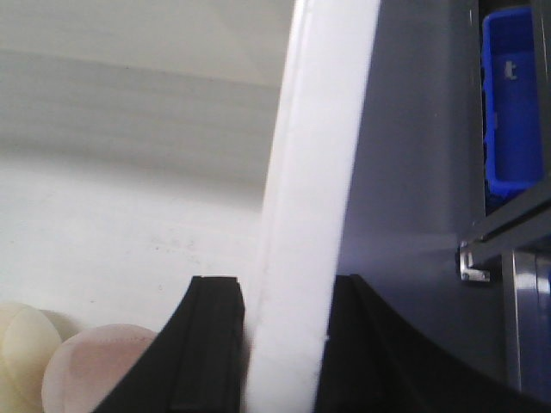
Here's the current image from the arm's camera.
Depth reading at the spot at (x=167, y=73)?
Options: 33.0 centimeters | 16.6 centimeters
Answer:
33.0 centimeters
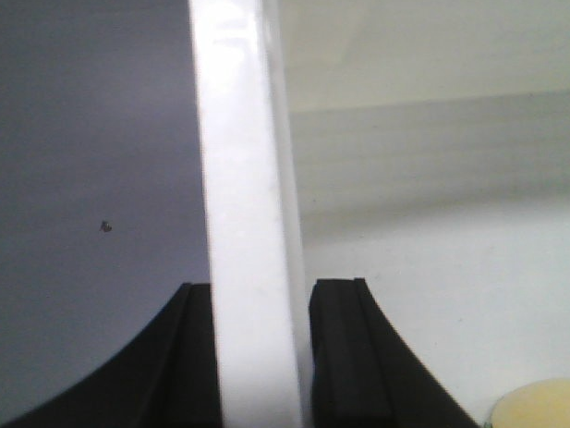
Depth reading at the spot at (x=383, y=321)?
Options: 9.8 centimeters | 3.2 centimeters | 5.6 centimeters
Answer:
9.8 centimeters
